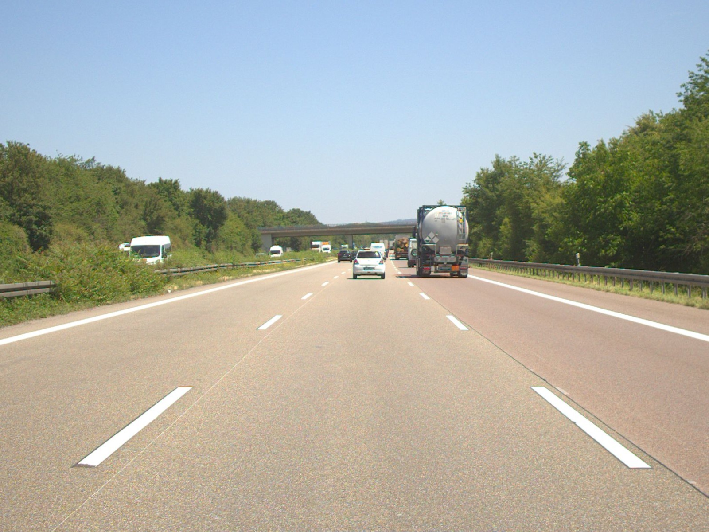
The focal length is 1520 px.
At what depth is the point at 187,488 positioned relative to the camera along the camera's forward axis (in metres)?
9.64

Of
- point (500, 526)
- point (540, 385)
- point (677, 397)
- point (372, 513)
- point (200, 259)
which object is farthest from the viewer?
point (200, 259)

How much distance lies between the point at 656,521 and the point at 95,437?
5236 millimetres

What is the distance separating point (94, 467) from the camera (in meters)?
10.5

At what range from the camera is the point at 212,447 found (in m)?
11.6

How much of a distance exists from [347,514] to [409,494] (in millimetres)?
873

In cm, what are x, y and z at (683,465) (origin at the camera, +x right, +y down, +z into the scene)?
(231, 139, 1063)

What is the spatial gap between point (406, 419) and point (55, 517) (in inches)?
207

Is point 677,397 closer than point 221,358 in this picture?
Yes

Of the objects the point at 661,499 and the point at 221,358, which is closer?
the point at 661,499

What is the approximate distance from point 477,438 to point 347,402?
3.01 m

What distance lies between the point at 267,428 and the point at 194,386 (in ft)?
12.9

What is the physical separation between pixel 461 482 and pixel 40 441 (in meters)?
3.78

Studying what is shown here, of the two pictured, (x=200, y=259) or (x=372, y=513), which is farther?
(x=200, y=259)

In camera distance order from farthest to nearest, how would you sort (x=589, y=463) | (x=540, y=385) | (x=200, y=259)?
(x=200, y=259) > (x=540, y=385) > (x=589, y=463)

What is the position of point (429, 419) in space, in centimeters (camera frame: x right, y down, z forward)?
(66, 135, 1346)

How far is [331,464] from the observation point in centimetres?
1071

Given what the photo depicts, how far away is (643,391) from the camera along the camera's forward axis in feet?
53.3

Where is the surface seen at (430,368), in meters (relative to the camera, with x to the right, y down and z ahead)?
(0.96, 1.29, 19.29)

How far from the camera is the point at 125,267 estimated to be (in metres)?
44.6

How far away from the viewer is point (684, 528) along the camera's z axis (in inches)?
326

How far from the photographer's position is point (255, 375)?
18.0m

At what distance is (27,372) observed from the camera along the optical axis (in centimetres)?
1846
